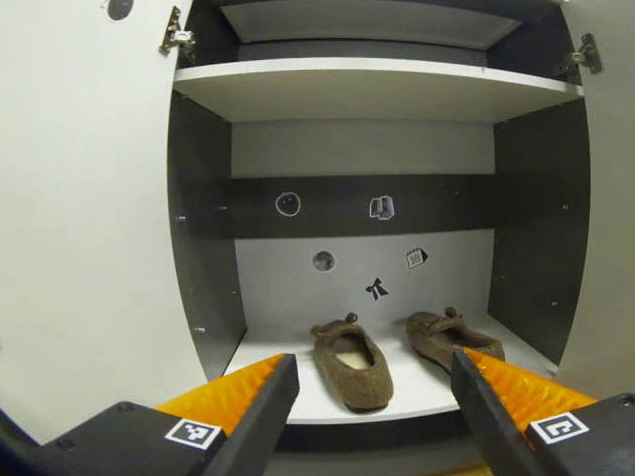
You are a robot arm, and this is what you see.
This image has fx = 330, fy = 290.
Query: Depth-wise, the spot at [571, 275] or the spot at [593, 308]: which comes first? Answer in a sentence.
Result: It looks like the spot at [593, 308] is nearer.
Query: What's the depth of the spot at [350, 340] in this frame? Answer in a sentence.
Result: That's 45.1 cm.
Query: How far away does the spot at [304, 435] sit from the point where this was shot? Tell me briefly.
Result: Looks like 48.9 cm.
Query: I'd like to know which is nearer the camera: the spot at [384, 111] or the spot at [381, 77]. Answer in a sentence.
Result: It's the spot at [381, 77].
Query: Does the spot at [478, 393] lie beyond 20 cm of the camera? Write 1 for yes and 0 for no.
Result: 0
Query: What distance is there between the spot at [304, 435] and the spot at [381, 77]? Answer in a sentence.
Result: It comes to 65.0 cm.
